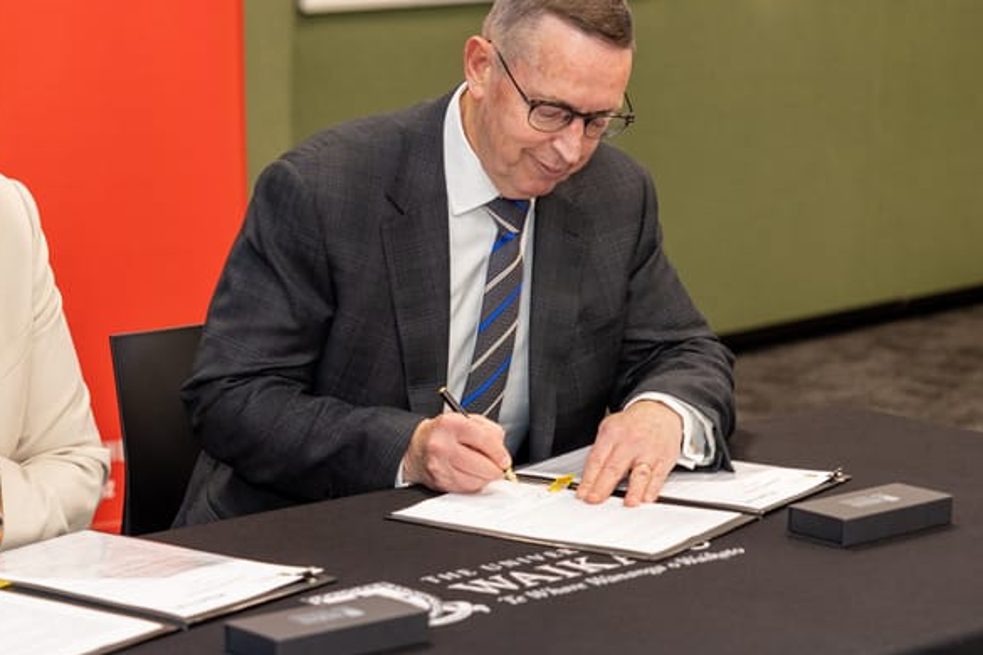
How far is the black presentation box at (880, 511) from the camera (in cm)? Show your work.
Edges: (788, 531), (953, 501)
Real span ≈ 19.0 cm
Span in the image = √((953 − 788)² + (531 − 501)²) = 168 px
Focal length ≈ 2050 px
Distance = focal length × real span / span in the image = 2050 × 19.0 / 168 = 231.8 cm
